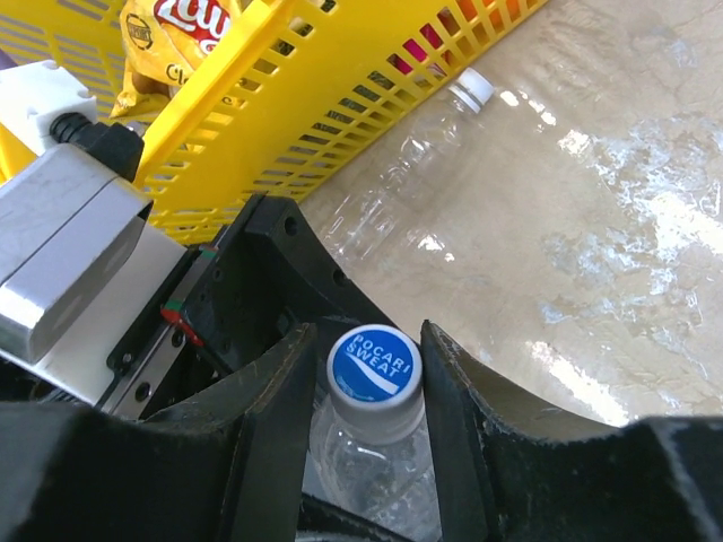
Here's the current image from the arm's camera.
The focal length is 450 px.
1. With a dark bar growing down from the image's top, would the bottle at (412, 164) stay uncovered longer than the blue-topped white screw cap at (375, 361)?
No
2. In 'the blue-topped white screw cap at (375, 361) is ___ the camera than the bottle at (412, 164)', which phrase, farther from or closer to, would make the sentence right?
Closer to
